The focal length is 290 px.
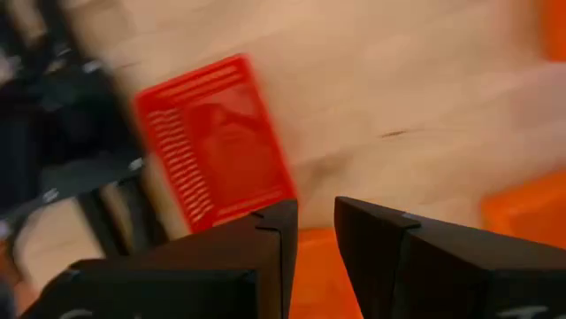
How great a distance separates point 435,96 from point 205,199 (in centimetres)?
29.1

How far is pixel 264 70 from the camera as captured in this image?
0.313 m

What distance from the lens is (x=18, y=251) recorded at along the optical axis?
328mm

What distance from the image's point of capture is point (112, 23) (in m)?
0.291

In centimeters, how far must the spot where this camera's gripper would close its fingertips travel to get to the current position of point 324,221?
25.9

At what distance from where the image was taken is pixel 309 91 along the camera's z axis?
32.2cm

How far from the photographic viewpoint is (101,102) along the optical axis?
0.281 m

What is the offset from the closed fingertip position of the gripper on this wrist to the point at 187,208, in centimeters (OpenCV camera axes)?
(-10.9, 2.8, 18.2)

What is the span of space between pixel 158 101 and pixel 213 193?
113 mm

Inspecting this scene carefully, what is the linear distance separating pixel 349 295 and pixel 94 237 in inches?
11.59

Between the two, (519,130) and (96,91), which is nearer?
(96,91)

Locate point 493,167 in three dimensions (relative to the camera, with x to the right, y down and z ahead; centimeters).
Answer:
(26.6, 0.6, 35.9)

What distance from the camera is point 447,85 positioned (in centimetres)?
33.2

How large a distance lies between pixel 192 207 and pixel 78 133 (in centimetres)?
13.5

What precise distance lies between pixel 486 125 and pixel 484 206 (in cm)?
10.3

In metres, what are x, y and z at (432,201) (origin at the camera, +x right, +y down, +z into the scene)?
(0.190, 0.051, 0.365)

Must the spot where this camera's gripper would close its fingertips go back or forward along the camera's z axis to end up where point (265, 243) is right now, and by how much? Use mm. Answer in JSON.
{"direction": "back", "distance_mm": 53}

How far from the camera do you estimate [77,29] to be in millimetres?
285

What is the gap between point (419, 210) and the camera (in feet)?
1.199

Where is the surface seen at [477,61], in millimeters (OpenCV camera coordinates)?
(223, -116, 327)

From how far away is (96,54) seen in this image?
0.296 m

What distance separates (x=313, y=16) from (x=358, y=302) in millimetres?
296

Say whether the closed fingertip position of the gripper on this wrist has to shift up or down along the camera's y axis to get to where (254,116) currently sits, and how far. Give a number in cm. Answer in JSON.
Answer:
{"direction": "up", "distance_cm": 6.8}
